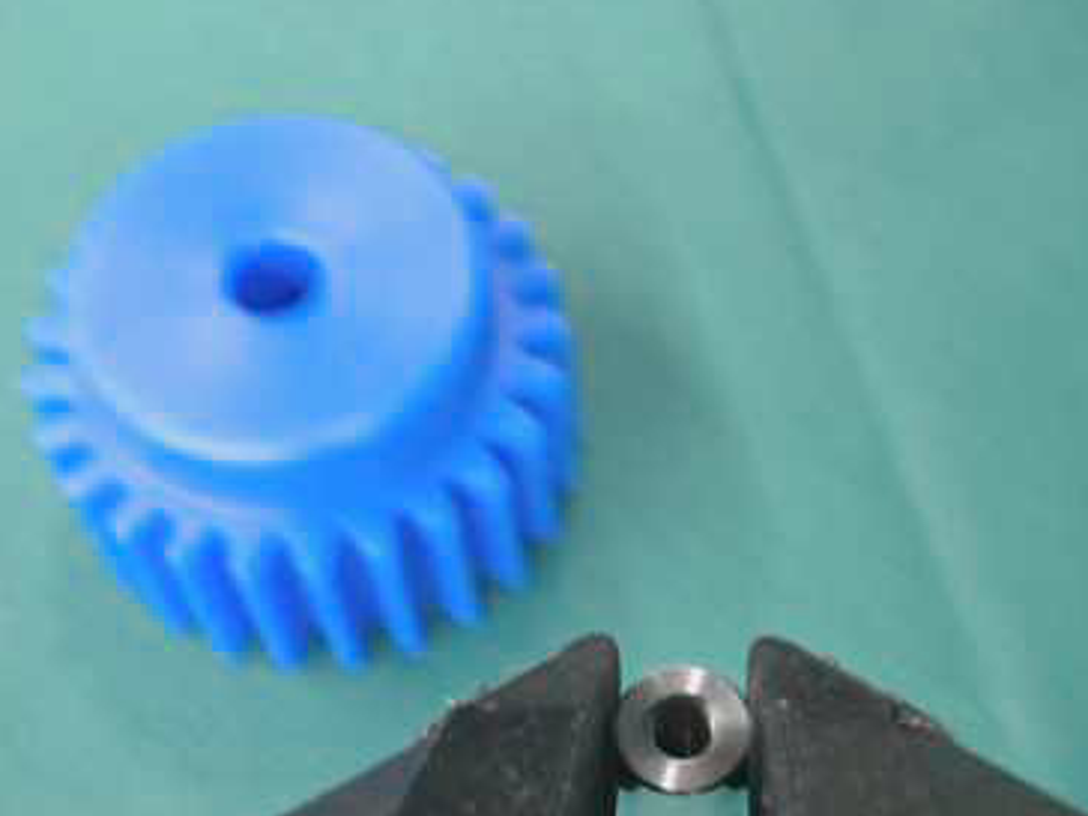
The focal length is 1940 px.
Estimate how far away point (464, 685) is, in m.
0.293
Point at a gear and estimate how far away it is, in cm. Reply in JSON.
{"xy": [303, 393], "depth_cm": 26.5}
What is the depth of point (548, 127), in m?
0.342
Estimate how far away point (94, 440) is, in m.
0.279
